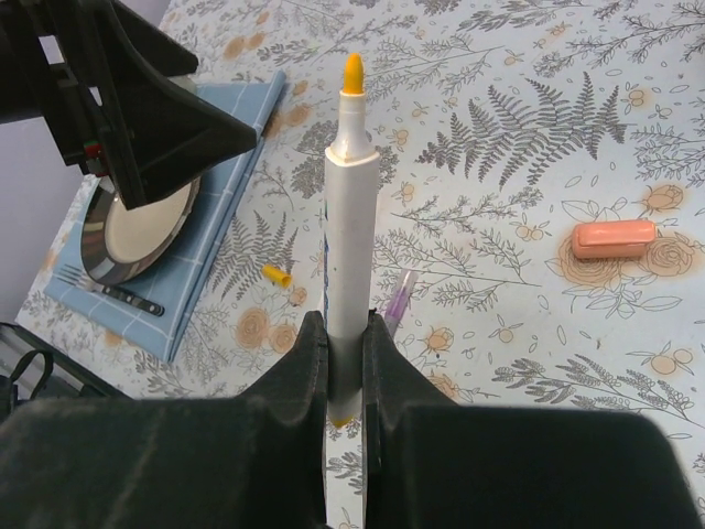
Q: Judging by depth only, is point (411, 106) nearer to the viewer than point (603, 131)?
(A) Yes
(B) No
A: (B) No
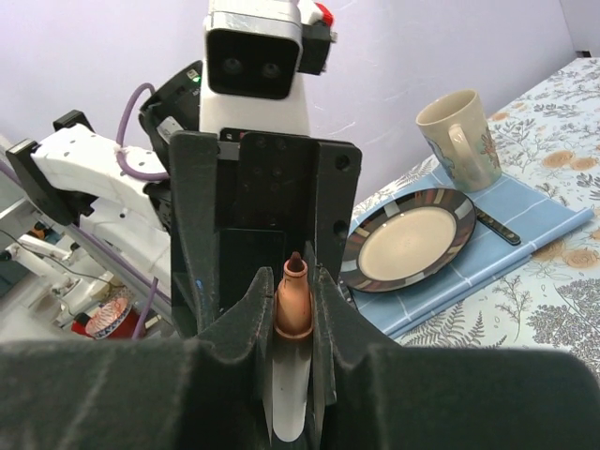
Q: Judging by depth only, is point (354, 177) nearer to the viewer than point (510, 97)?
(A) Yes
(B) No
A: (A) Yes
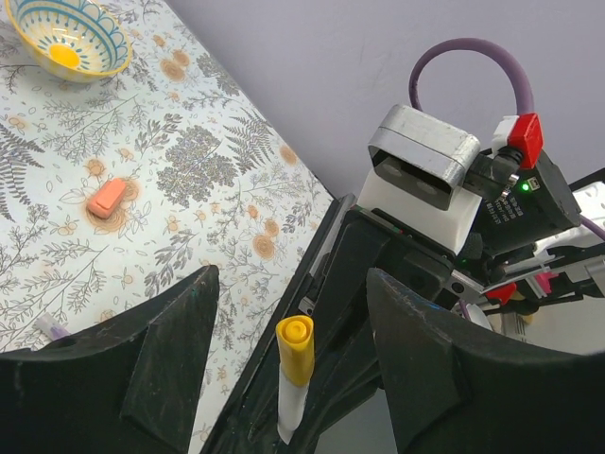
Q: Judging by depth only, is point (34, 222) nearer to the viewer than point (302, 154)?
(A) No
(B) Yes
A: (B) Yes
